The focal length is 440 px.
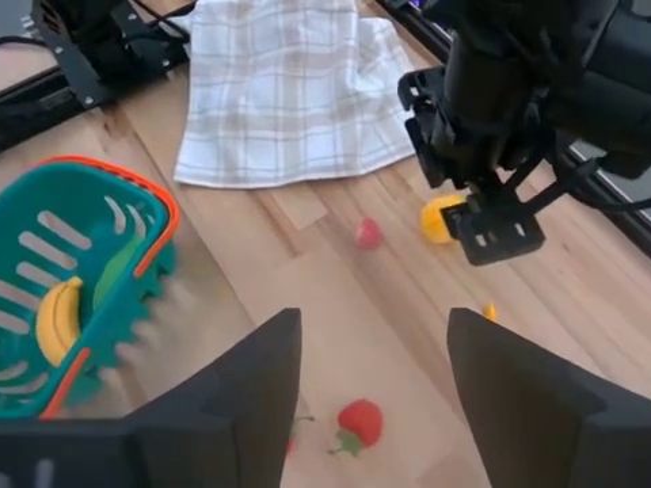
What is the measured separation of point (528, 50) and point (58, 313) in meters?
0.451

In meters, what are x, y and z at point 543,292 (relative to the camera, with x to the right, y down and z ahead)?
(0.229, 0.051, 0.453)

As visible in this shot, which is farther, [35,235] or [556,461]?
[35,235]

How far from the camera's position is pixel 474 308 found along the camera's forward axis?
1.475 ft

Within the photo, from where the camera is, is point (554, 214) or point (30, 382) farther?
point (554, 214)

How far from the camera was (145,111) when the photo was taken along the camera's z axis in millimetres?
573

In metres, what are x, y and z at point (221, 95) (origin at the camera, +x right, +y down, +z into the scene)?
(-0.129, -0.185, 0.553)

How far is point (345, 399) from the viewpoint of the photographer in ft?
1.375

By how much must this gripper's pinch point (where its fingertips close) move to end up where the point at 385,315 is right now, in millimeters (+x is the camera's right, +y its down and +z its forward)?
(49, 54, 342)

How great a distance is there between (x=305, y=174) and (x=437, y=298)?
0.205 metres

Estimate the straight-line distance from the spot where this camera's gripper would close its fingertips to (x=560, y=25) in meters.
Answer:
0.174

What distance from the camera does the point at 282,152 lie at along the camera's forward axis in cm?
52.9

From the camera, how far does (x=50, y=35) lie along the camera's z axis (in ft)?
1.974

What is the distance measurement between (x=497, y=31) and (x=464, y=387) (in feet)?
0.669

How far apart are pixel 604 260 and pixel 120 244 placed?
1.731 feet

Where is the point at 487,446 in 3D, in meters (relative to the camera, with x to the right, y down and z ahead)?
(0.032, 0.040, 0.084)

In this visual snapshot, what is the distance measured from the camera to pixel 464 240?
31.0 centimetres

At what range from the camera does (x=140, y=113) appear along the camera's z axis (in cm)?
57.4

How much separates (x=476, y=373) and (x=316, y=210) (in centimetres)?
42.4

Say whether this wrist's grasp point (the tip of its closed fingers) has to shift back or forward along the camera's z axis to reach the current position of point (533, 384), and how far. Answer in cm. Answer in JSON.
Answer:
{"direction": "back", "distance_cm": 4.1}

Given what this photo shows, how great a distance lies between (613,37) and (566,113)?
40 millimetres

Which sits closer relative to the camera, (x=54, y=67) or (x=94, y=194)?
(x=94, y=194)

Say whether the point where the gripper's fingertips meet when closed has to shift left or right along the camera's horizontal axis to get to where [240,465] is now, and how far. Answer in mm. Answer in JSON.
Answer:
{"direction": "left", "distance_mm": 25}

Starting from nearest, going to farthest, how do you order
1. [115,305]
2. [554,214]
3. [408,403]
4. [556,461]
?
[556,461] < [115,305] < [408,403] < [554,214]

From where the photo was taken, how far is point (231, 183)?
52.0 cm

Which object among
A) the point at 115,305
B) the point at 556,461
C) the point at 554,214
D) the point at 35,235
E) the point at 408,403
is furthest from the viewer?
the point at 554,214

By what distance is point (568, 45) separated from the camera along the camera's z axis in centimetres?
20.2
